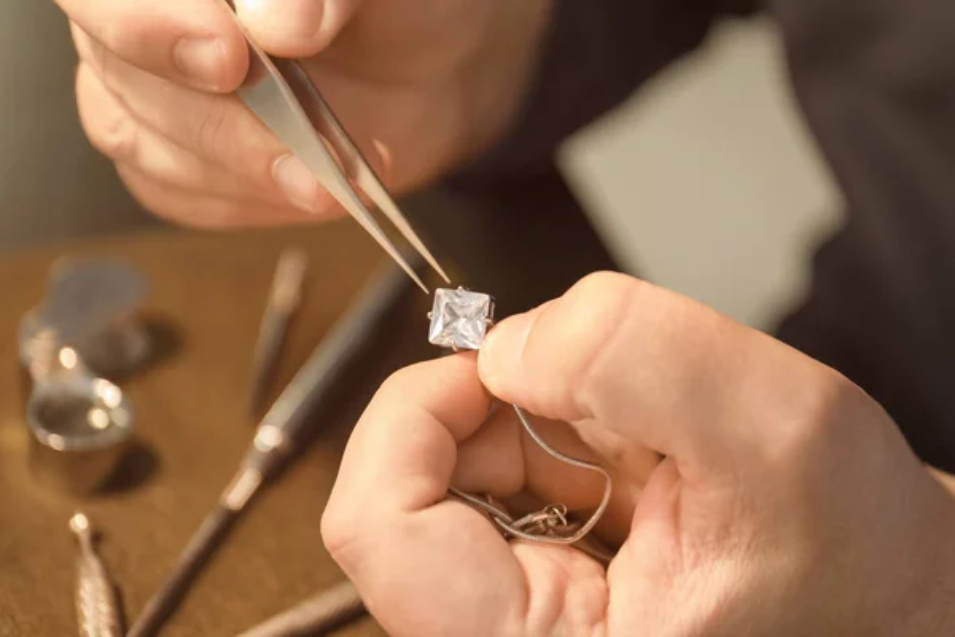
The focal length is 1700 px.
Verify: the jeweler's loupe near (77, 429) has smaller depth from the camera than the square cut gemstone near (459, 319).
Nope

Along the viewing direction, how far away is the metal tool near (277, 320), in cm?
43.0 cm

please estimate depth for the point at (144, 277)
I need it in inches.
17.2 in

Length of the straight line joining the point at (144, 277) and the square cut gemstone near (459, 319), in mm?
145 mm

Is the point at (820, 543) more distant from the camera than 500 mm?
Nope

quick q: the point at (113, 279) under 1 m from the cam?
Yep

